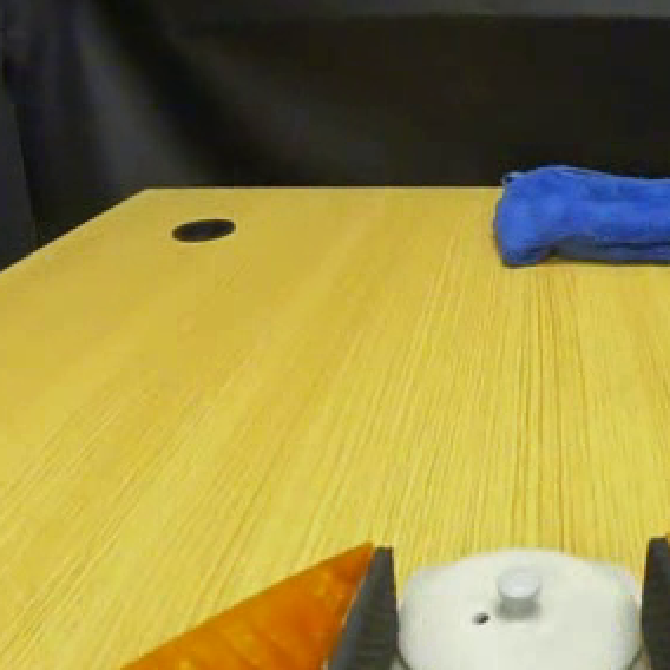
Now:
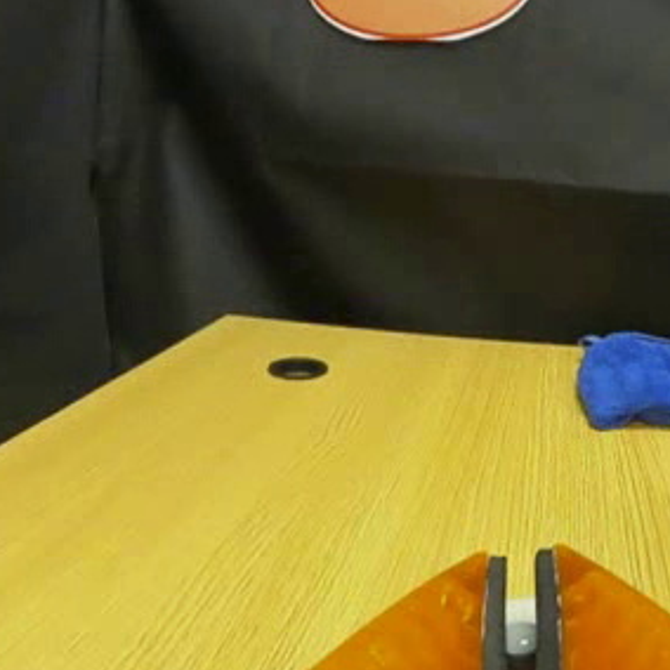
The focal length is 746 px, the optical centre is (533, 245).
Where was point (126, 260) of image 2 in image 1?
[47, 151]
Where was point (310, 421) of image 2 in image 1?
[204, 281]
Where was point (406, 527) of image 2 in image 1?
[277, 379]
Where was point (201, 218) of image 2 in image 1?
[117, 97]
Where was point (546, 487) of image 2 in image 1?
[440, 329]
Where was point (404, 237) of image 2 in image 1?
[316, 91]
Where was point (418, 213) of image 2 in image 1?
[328, 64]
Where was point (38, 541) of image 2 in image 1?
out of view
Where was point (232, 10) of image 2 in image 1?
out of view
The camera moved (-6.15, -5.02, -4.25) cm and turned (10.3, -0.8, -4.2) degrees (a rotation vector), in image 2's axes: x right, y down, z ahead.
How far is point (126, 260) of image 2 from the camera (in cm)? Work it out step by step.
In image 1: (47, 151)
Lens distortion: too large to triangulate
Depth ~ 81.3 cm
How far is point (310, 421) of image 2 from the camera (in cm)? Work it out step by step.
In image 1: (204, 281)
Lens distortion: too large to triangulate
Depth ~ 51.5 cm
